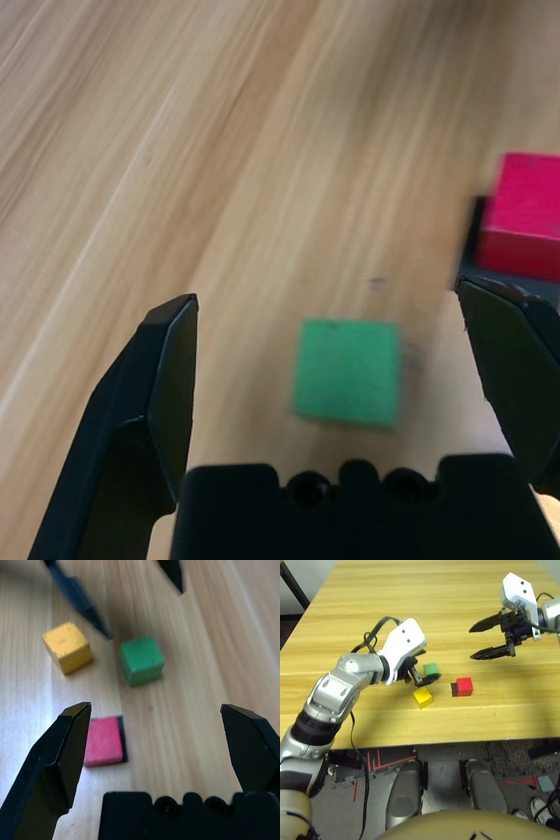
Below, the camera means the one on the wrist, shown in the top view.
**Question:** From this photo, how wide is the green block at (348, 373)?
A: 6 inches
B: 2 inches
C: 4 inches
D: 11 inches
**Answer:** B: 2 inches

